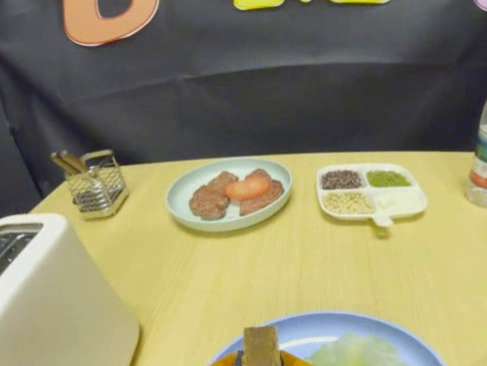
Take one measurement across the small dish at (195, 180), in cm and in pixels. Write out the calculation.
True span ≈ 19.8 cm
Edges: (168, 204), (290, 184)
Apparent span = sqrt((290 - 168)^2 + (204 - 184)^2) = 124 px
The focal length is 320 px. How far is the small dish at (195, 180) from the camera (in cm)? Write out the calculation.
Distance = focal length * true span / apparent span = 320 * 19.8 / 124 = 51.1 cm
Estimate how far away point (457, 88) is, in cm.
63.3
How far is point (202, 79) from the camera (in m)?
0.675
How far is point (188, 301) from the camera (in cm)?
32.5
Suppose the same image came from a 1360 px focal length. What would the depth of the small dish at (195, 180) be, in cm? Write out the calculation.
Distance = focal length * true span / apparent span = 1360 * 19.8 / 124 = 217.2 cm
